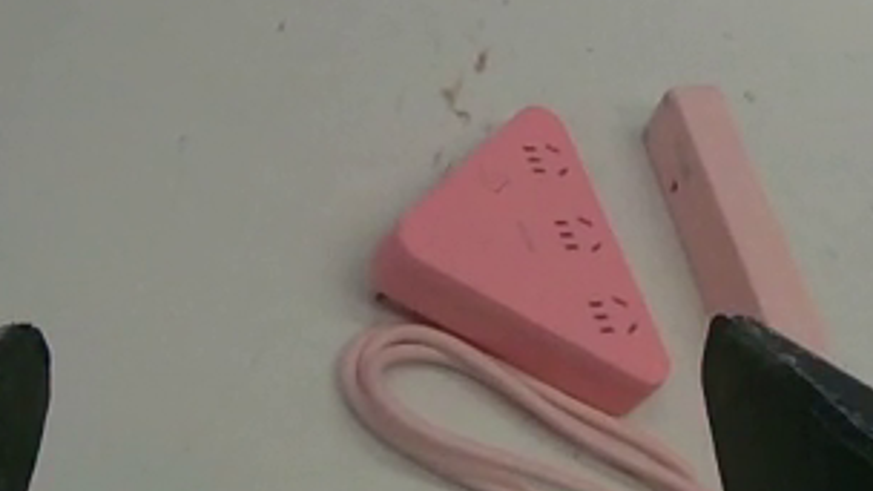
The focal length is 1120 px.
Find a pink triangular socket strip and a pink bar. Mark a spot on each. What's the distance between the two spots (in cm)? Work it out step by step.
Pink triangular socket strip: at (532, 262), depth: about 48.0 cm
Pink bar: at (733, 216), depth: about 53.1 cm
Offset across the image: about 10.1 cm
Depth offset = 53.1 - 48.0 = 5.1 cm
Straight-line distance = sqrt(offset across the image^2 + depth offset^2) = sqrt(10.1^2 + 5.1^2) = 11.3 cm
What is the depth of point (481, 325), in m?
0.467
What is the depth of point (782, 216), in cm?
59.2
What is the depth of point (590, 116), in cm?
59.4
